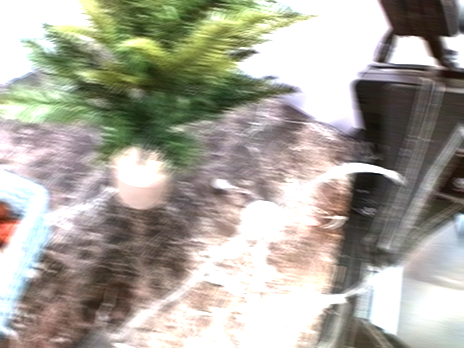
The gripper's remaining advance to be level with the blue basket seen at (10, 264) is 9.8 cm.
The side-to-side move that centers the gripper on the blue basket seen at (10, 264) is 19.6 cm left.
